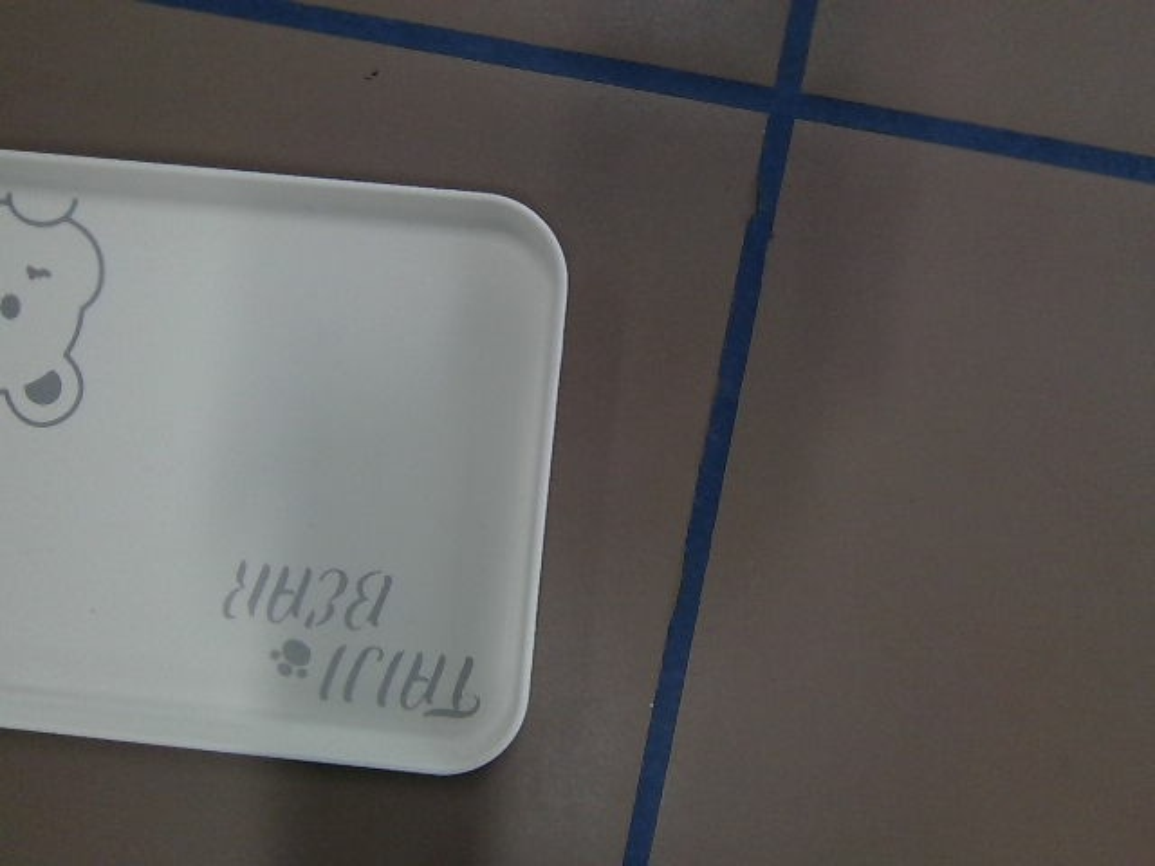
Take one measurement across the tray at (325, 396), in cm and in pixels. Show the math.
True size ≈ 22.8 cm
Edge pixels: (235, 752), (288, 176)
Size in pixels = √((288 − 235)² + (752 − 176)²) = 578 px
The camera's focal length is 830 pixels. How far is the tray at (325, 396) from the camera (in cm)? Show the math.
Distance = focal length × true size ÷ size in pixels = 830 × 22.8 ÷ 578 = 32.7 cm
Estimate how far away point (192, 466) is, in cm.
33.1
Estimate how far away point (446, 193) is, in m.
0.320
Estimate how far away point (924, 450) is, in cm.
32.8
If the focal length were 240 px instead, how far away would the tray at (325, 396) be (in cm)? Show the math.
Distance = focal length × true size ÷ size in pixels = 240 × 22.8 ÷ 578 = 9.5 cm
